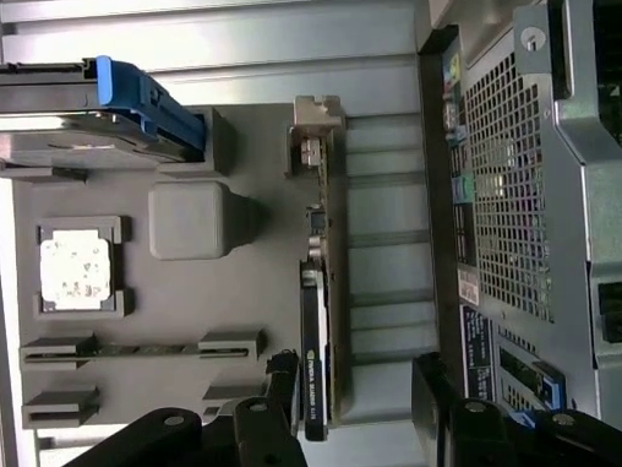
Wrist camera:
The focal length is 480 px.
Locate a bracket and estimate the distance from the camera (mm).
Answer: (316,142), 236 mm
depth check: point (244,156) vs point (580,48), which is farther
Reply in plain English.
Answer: I'd go with point (244,156).
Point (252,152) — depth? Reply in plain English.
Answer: It's about 315 mm away.
